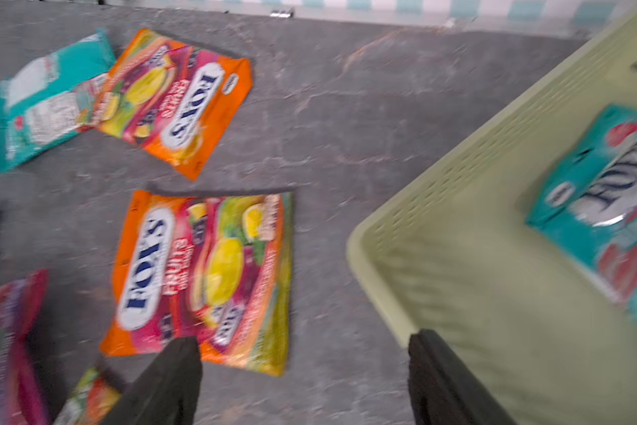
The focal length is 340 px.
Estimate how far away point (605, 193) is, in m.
0.248
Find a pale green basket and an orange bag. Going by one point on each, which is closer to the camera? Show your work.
Pale green basket: at (455, 271), depth ≈ 26.2 cm
Orange bag: at (173, 93), depth ≈ 37.3 cm
Depths: 26.2 < 37.3
Closer: pale green basket
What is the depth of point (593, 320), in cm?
23.6
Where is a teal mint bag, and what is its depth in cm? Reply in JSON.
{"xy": [36, 104], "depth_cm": 40.4}
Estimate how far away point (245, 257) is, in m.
0.290
